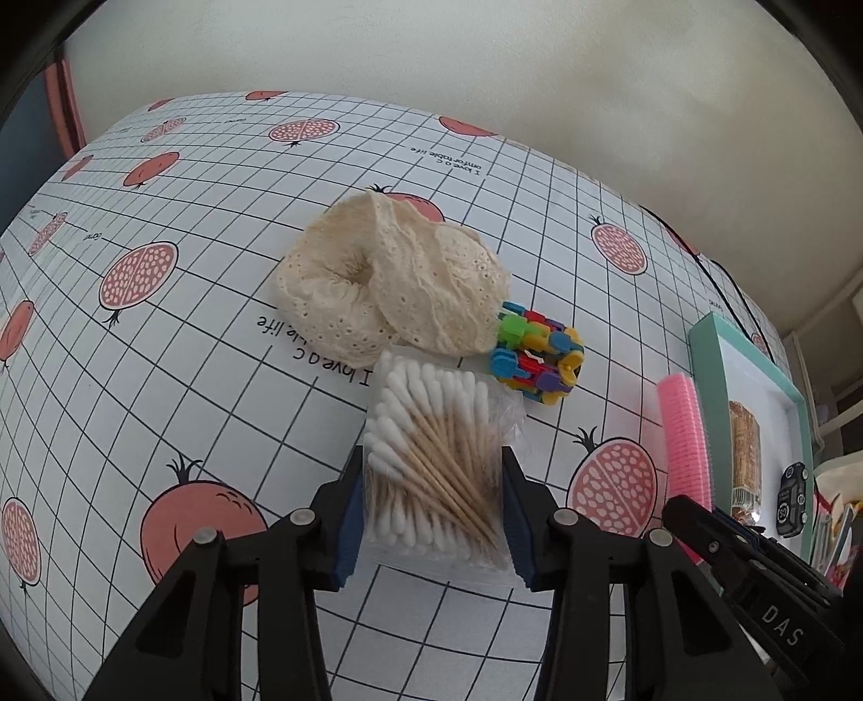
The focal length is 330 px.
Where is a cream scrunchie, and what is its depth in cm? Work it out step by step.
Position in the image: (351, 302)
Opposite edges: (363, 366), (420, 213)
Span in pixels = √((420 − 363)² + (366 − 213)²) = 163 px
True span ≈ 7.4 cm
Distance = focal length × true span / span in pixels = 330 × 7.4 / 163 = 15.0 cm
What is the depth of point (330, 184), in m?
0.21
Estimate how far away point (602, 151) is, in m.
0.32
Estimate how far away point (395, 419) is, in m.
0.11
